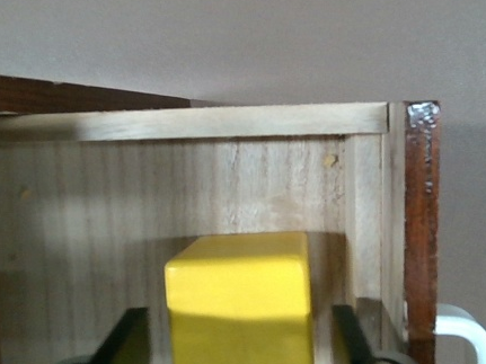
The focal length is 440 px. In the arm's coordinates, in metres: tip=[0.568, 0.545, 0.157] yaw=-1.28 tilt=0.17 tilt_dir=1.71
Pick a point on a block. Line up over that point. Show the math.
Block: at (239, 312)
Where the gripper would land: (240, 323)
Error right in the picture ~ 0.003 m
Error up in the picture ~ 0.011 m
Picture right, in the arm's axes = (cos(yaw), sin(yaw)) = (cos(-1.28), sin(-1.28)) = (0.287, -0.958)
Picture up, in the arm's axes = (-sin(yaw), cos(yaw)) = (0.958, 0.287)
Move = error right * picture right + error up * picture up = 0.003 * (0.287, -0.958) + 0.011 * (0.958, 0.287) = (0.011, 0.000) m
Target = tip + move = (0.568, 0.545) + (0.011, 0.000) = (0.579, 0.545) m
Length of the move = sqrt(0.011**2 + 0.000**2) = 0.011 m
Already lined up (within 0.02 m)? 0.011 < 0.02, so yes
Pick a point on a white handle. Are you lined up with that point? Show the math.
White handle: at (466, 328)
Where the gripper would land: (240, 323)
Error right in the picture ~ 0.083 m
Error up in the picture ~ -0.001 m
Picture right, in the arm's axes = (cos(yaw), sin(yaw)) = (cos(-1.28), sin(-1.28)) = (0.287, -0.958)
Picture up, in the arm's axes = (-sin(yaw), cos(yaw)) = (0.958, 0.287)
Move = error right * picture right + error up * picture up = 0.083 * (0.287, -0.958) + (-0.001) * (0.958, 0.287) = (0.023, -0.080) m
Target = tip + move = (0.568, 0.545) + (0.023, -0.080) = (0.591, 0.465) m
Length of the move = sqrt(0.023**2 + (-0.080)**2) = 0.083 m
Lined up (within 0.02 m)? 0.083 >= 0.02, so no
